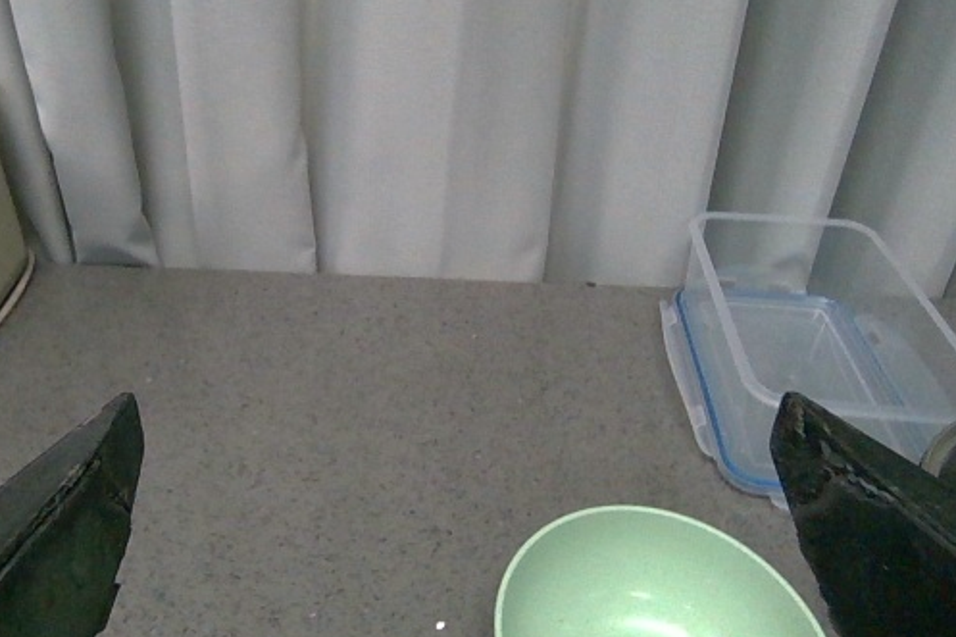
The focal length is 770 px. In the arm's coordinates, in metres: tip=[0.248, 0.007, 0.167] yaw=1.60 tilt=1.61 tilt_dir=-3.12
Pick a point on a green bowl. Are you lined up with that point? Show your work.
Green bowl: pixel (664, 611)
Spot straight below the gripper: below the image
Error right in the image: about 0.121 m
Error up in the image: about 0.163 m
Image right, in the arm's axes = (cos(yaw), sin(yaw)) = (cos(1.60), sin(1.60)) = (-0.029, 1.000)
Image up, in the arm's axes = (-sin(yaw), cos(yaw)) = (-1.000, -0.029)
Move = error right * image right + error up * image up = 0.121 * (-0.029, 1.000) + 0.163 * (-1.000, -0.029) = (-0.167, 0.116) m
Target = tip + move = (0.248, 0.007) + (-0.167, 0.116) = (0.081, 0.123) m
Length of the move = sqrt((-0.167)^2 + 0.116^2) = 0.203 m
Lined up (within 0.02 m)? 0.203 >= 0.02, so no
